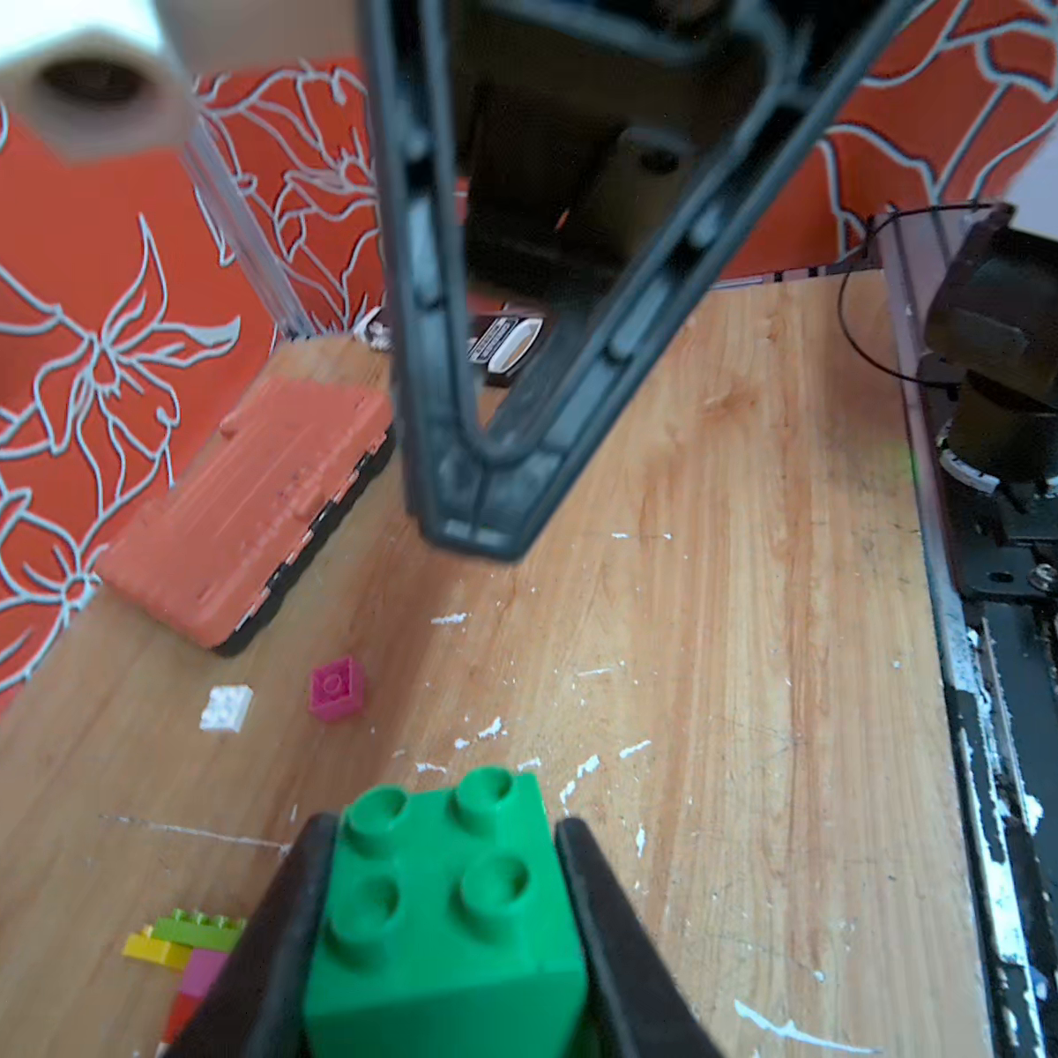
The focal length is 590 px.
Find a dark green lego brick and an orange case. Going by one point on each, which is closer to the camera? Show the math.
Dark green lego brick: at (447, 967), depth: about 6.8 cm
Orange case: at (205, 541), depth: about 51.2 cm
Comparison: 6.8 < 51.2
Closer: dark green lego brick
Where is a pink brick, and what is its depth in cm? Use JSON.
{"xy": [335, 681], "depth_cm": 42.4}
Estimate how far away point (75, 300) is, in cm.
64.5
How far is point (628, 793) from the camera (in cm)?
32.7
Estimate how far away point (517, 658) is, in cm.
40.3
